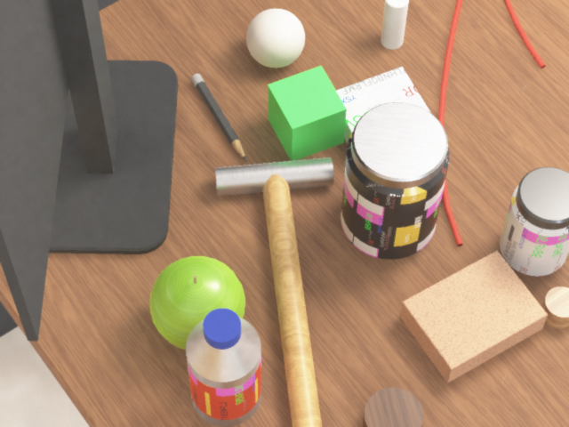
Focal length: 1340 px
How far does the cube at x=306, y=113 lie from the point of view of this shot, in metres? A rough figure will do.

1.3 m

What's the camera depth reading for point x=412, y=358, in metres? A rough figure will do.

1.2 m

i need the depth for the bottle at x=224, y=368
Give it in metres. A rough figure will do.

1.1 m

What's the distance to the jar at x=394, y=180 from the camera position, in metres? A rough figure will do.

1.1 m

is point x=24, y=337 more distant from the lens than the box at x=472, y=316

yes

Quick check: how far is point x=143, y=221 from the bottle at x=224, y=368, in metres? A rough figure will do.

0.2 m

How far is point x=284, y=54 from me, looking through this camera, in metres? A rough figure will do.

1.3 m

